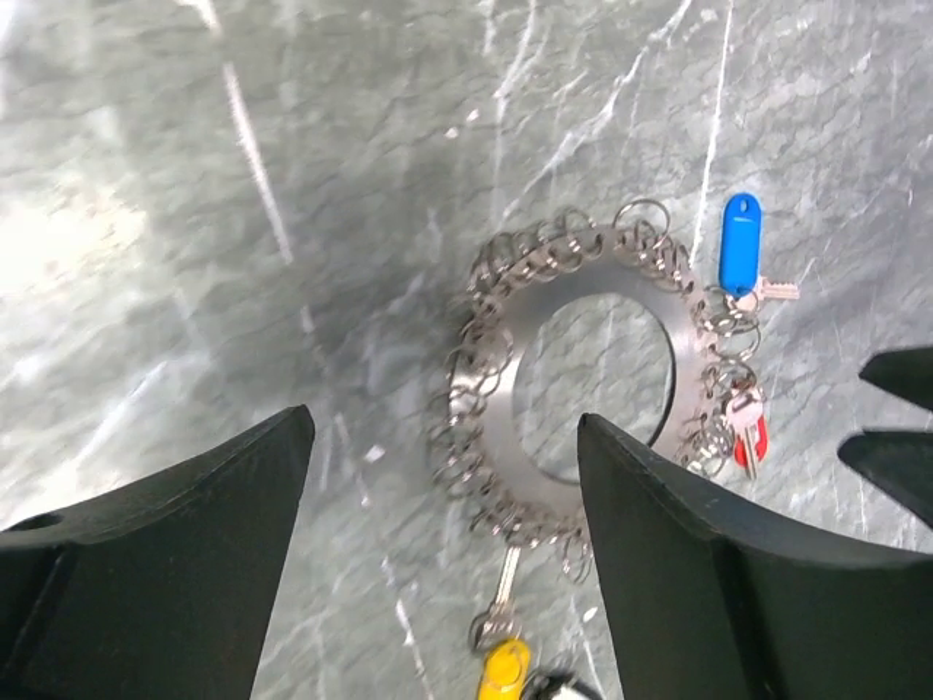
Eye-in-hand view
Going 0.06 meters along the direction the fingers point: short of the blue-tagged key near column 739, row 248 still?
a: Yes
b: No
a
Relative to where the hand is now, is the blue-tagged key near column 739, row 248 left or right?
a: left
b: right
b
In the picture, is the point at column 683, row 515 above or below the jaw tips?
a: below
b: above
a
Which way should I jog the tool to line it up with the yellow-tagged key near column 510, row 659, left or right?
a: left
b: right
b
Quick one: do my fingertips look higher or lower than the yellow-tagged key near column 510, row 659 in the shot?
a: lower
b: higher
b
